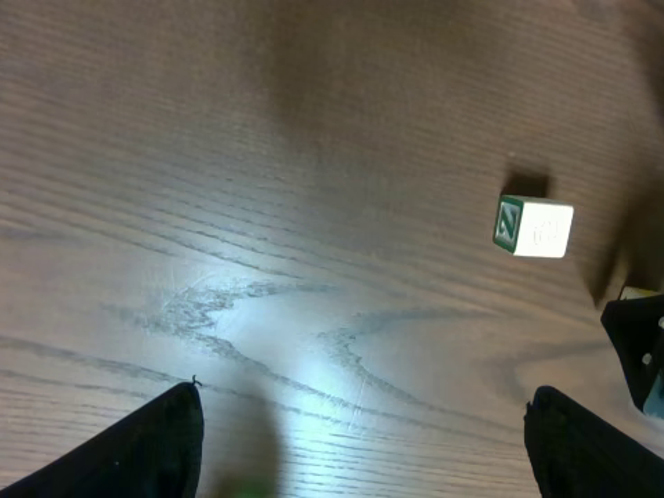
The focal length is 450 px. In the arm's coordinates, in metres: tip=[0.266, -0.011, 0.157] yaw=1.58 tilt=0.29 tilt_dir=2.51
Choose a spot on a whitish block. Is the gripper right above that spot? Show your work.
Whitish block: at (533, 222)
Where the gripper would land: (311, 245)
Gap right in the image ≈ 0.115 m
Gap up in the image ≈ 0.016 m
Image right, in the arm's axes = (cos(yaw), sin(yaw)) = (cos(1.58), sin(1.58)) = (-0.009, 1.000)
Image up, in the arm's axes = (-sin(yaw), cos(yaw)) = (-1.000, -0.009)
Move = gap right × image right + gap up × image up = 0.115 × (-0.009, 1.000) + 0.016 × (-1.000, -0.009) = (-0.017, 0.115) m
New position = tip + move = (0.266, -0.011) + (-0.017, 0.115) = (0.249, 0.104) m
Distance to move = √((-0.017)² + 0.115²) = 0.116 m
Lined up (within 0.02 m)? 0.116 ≥ 0.02, so no
